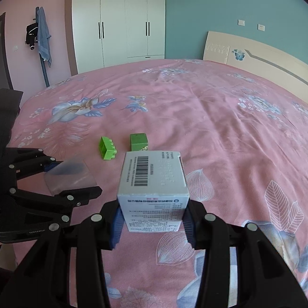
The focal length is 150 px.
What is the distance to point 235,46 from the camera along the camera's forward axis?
123.7cm

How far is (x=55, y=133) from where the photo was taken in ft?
0.978

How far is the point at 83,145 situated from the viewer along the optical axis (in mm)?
275

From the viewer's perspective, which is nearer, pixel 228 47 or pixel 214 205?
pixel 214 205

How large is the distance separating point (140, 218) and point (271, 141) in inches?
15.31

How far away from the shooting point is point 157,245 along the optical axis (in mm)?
141

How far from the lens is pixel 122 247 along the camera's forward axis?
0.138 meters

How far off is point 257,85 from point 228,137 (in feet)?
3.336

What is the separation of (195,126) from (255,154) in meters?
0.153

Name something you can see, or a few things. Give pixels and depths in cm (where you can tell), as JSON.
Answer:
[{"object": "white cardboard box", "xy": [153, 180], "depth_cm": 8.8}, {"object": "clear cup", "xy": [69, 175]}]

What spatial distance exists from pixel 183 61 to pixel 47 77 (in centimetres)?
187.7

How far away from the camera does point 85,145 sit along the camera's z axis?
0.275 metres

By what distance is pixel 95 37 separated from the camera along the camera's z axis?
1365mm

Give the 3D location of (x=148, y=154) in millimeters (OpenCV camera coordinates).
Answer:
(-4, 0, 108)

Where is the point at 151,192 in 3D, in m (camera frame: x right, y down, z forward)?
(-0.002, 0.022, 0.080)

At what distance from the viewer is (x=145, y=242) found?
0.144m

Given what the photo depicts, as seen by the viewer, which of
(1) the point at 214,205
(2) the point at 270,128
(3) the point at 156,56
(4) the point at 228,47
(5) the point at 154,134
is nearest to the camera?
(1) the point at 214,205

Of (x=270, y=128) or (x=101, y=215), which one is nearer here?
(x=101, y=215)
